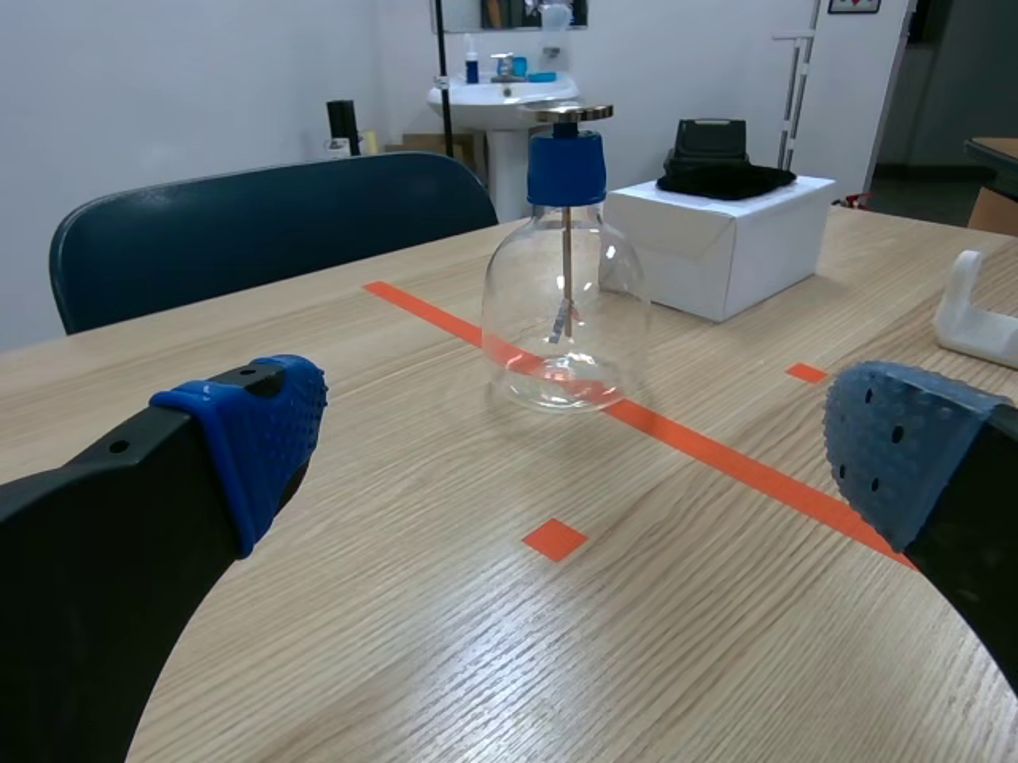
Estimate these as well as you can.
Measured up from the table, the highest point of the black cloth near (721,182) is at 87 mm.
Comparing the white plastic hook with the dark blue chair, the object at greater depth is the dark blue chair.
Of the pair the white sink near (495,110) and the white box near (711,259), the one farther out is the white sink.
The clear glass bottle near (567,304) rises 138 mm from the table.
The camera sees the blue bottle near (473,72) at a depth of 2394 mm.
